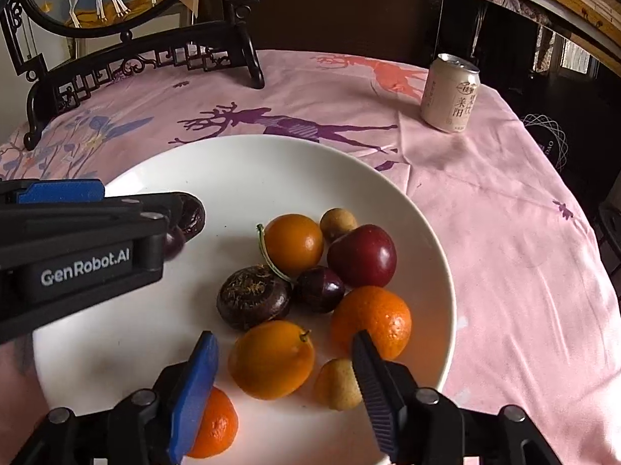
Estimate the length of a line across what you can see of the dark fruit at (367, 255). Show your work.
True span ~ 3.9 cm
Endpoints: (327, 256), (396, 255)
Span in pixels = sqrt((396 - 327)**2 + (256 - 255)**2) = 69 px
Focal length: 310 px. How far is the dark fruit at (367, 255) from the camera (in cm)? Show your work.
Distance from the camera = focal length * true span / span in pixels = 310 * 3.9 / 69 = 17.5 cm
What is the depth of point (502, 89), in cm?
168.7
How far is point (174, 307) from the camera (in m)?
0.180
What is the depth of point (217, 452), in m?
0.117
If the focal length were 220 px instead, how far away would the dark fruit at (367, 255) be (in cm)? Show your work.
Distance from the camera = focal length * true span / span in pixels = 220 * 3.9 / 69 = 12.4 cm
